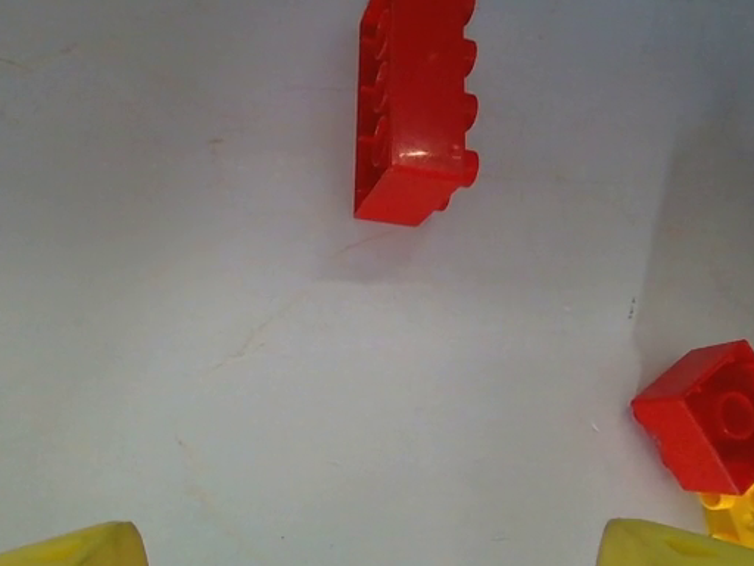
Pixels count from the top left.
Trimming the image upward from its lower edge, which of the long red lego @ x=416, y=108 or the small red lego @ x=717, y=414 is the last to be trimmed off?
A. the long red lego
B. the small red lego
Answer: A. the long red lego
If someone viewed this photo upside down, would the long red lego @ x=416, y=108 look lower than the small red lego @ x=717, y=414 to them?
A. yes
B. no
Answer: A. yes
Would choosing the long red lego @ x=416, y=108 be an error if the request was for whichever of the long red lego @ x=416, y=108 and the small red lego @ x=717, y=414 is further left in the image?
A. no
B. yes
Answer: A. no
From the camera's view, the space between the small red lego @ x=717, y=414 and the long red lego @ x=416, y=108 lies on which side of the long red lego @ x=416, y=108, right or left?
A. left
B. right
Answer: B. right
